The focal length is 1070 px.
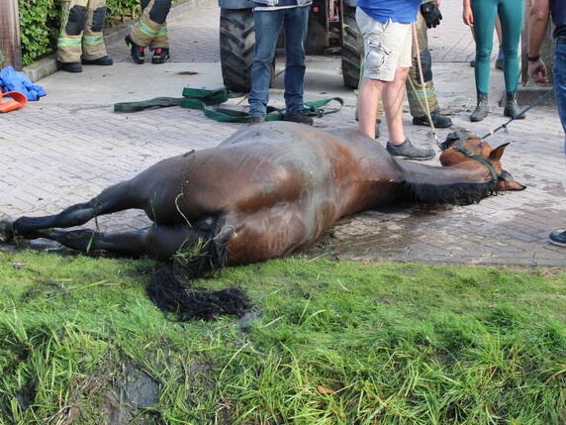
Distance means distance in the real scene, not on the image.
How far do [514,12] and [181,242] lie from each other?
4.61 m

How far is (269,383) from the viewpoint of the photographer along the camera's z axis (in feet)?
14.4

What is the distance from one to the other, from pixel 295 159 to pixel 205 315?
1.06m

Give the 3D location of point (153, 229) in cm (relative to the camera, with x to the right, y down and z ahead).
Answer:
(-67, 9, 554)

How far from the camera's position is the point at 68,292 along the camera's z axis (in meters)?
5.23

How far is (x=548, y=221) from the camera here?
6.51m

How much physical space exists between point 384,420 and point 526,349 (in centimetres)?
70

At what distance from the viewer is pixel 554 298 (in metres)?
5.11

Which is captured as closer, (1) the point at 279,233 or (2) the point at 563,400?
(2) the point at 563,400

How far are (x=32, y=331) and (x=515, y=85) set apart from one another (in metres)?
5.67

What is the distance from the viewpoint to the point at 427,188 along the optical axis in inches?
258

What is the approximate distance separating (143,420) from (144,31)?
8218mm

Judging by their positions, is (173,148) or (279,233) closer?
(279,233)

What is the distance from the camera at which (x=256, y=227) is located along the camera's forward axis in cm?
536

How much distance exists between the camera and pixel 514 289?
526cm

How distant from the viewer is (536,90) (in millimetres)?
9485

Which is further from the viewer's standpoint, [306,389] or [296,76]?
[296,76]

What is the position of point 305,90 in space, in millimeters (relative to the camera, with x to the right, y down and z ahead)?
(217, -1189, 10464)

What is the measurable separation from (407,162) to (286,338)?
7.47 feet

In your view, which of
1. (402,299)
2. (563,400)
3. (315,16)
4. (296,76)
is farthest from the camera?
(315,16)

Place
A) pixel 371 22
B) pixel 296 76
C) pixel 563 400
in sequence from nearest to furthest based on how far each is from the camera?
pixel 563 400 < pixel 371 22 < pixel 296 76

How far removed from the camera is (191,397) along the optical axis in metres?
4.41

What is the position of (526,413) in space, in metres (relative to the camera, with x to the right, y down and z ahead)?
(0.96, 0.79, 4.26)
